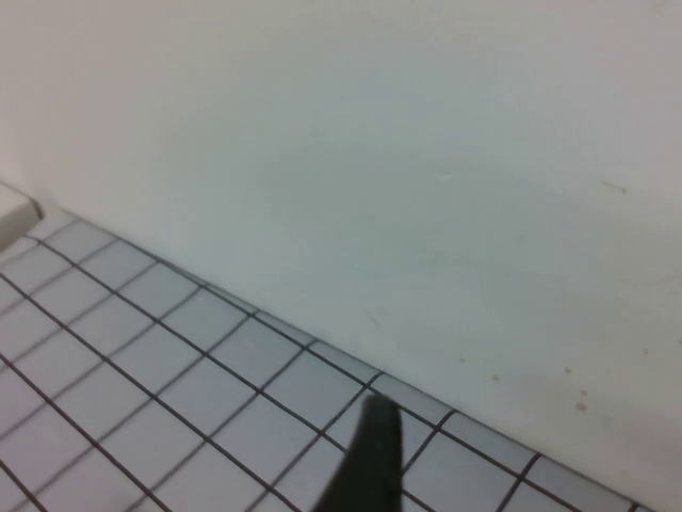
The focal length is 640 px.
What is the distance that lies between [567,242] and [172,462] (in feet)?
0.75

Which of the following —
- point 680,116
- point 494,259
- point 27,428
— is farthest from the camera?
point 27,428

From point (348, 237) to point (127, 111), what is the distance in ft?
0.53

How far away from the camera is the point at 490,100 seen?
22.4 cm

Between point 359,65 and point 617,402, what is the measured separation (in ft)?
0.57

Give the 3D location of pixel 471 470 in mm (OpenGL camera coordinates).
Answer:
(69, -102, -320)

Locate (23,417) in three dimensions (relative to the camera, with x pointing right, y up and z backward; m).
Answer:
(-0.176, -0.088, -0.371)

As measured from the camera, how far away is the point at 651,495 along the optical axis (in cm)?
29.2

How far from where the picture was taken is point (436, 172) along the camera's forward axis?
0.26 m

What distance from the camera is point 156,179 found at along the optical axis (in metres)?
0.41

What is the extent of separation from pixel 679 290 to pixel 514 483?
137 millimetres

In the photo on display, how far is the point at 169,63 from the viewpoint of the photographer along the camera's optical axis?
0.33m

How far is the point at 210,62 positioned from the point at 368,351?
17.9cm

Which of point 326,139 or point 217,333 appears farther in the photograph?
point 217,333

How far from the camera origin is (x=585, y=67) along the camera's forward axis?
0.643 ft

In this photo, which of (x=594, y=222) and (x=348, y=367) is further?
(x=348, y=367)

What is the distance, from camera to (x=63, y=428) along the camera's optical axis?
14.31 inches

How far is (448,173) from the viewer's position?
25.5 centimetres

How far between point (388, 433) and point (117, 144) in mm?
359

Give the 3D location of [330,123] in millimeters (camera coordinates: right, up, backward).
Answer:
(-1, 61, -279)

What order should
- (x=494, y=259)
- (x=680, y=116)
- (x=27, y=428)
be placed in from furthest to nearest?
1. (x=27, y=428)
2. (x=494, y=259)
3. (x=680, y=116)

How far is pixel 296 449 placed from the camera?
1.120 ft

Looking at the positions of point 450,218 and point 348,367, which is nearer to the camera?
point 450,218
